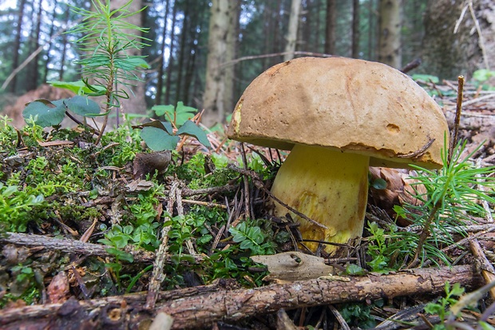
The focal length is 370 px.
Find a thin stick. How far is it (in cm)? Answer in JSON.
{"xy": [160, 255], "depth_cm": 15.5}
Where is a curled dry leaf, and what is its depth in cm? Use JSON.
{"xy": [293, 267], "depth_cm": 17.1}
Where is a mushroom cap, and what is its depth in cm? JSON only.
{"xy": [342, 112], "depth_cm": 16.6}
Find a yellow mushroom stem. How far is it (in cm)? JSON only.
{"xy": [324, 192], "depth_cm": 20.2}
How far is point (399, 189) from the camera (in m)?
0.239
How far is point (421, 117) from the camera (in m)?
0.175
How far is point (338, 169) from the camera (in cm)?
20.2
